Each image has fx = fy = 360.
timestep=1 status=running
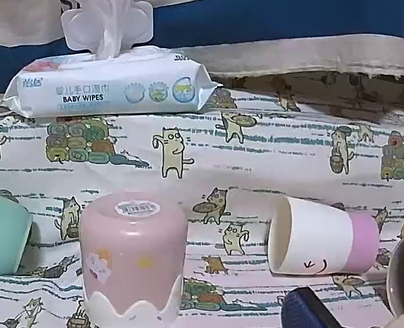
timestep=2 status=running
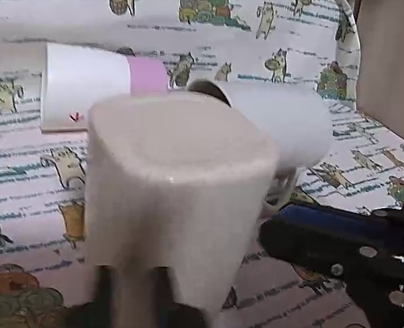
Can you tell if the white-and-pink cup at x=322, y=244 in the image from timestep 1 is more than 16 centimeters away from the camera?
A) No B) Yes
B)

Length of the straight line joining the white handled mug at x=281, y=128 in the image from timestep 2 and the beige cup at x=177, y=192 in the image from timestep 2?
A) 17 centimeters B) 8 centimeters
A)

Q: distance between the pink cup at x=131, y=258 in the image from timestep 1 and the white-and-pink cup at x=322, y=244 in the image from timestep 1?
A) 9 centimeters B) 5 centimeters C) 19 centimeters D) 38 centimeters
C)

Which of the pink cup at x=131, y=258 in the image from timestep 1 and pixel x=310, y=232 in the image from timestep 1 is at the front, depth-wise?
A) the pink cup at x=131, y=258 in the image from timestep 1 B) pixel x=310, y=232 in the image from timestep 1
A)

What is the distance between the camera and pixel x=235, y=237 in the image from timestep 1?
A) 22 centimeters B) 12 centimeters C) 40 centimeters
C)

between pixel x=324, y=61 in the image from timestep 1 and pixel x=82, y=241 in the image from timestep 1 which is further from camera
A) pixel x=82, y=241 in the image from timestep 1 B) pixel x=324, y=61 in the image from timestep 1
B)

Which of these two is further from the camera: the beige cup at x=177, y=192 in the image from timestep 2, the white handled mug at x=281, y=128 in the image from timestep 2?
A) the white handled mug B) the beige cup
A)

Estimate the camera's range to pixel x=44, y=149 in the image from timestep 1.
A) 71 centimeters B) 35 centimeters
B)

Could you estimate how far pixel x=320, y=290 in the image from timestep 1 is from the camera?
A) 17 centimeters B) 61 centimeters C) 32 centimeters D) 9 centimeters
C)

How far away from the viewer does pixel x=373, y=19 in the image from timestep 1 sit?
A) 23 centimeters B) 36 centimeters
B)

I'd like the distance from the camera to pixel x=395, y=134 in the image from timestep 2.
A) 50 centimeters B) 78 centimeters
A)

